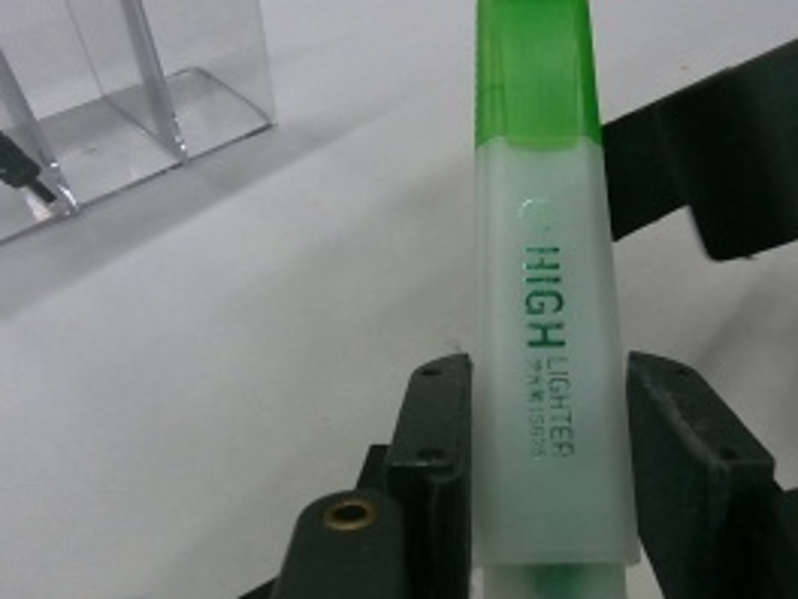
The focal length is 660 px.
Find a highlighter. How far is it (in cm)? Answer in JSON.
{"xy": [554, 540], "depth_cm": 7.9}
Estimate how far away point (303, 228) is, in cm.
22.7
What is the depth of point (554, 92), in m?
0.103
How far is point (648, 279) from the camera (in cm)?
22.9
